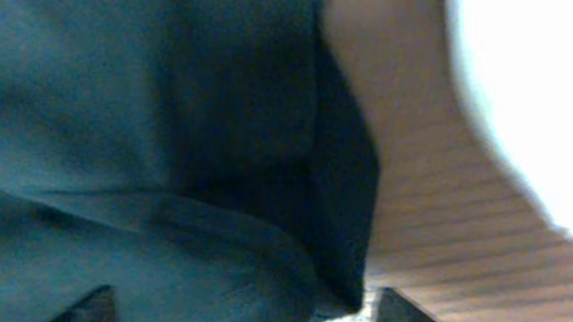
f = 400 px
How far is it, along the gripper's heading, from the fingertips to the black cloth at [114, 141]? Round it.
Around 6 cm to go.
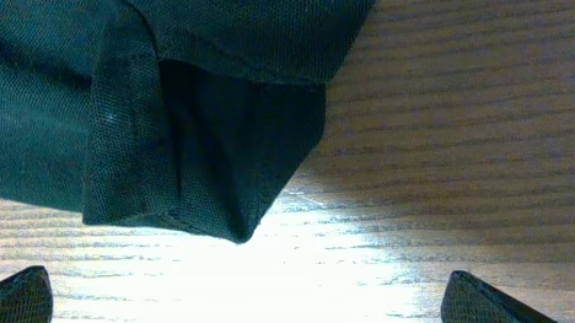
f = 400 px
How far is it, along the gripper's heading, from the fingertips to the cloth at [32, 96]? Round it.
Around 6 cm to go.
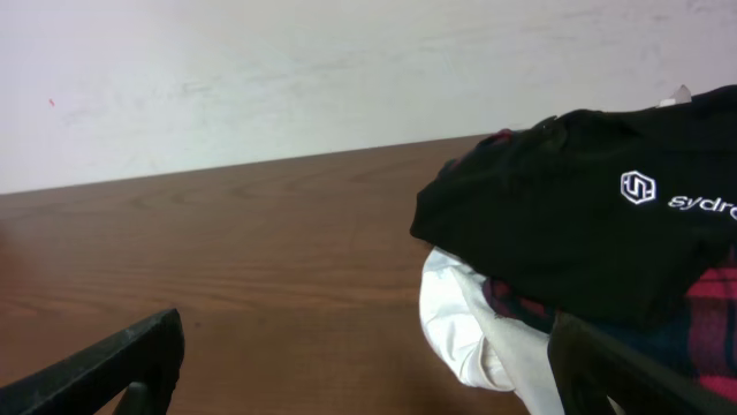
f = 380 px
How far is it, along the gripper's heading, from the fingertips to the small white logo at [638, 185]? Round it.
Around 16 cm to go.
